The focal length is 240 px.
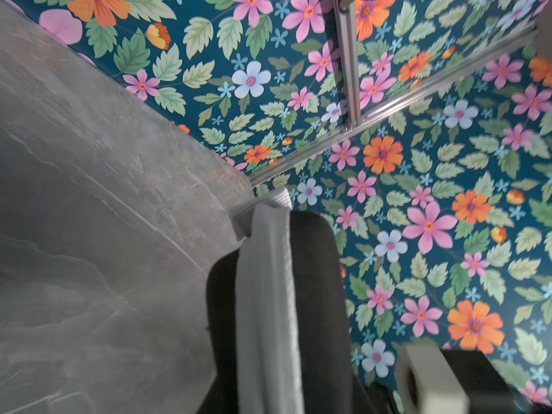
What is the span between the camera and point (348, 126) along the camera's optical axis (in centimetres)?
80.5

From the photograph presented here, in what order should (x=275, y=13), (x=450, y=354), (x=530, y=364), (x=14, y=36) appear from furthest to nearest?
(x=530, y=364) → (x=275, y=13) → (x=14, y=36) → (x=450, y=354)

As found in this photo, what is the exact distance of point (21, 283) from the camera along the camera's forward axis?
20.7 cm

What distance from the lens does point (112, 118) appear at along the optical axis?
375mm

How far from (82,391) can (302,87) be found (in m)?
0.63

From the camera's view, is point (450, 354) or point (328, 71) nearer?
point (450, 354)

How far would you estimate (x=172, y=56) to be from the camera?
436 millimetres

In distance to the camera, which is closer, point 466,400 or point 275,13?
point 466,400

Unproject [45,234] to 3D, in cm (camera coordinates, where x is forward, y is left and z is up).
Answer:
(23.6, 21.0, -2.4)

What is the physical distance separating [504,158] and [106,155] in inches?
36.27

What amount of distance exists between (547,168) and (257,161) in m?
0.81

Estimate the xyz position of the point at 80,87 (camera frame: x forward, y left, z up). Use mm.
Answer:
(343, 261, 151)

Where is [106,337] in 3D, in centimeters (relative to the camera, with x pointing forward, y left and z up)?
(24.8, 16.5, -12.0)

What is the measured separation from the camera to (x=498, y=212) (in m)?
0.62

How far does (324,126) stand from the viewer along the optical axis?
786 mm

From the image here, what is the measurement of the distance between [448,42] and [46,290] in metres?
0.91

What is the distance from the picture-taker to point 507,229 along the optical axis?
1.999ft

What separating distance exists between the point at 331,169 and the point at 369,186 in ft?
0.44

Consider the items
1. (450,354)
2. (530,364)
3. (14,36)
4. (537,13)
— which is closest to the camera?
(450,354)

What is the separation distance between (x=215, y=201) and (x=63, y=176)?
31.1 centimetres

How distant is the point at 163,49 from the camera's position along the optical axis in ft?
1.38

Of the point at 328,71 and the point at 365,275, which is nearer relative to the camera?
the point at 328,71

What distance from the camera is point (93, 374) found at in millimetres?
227
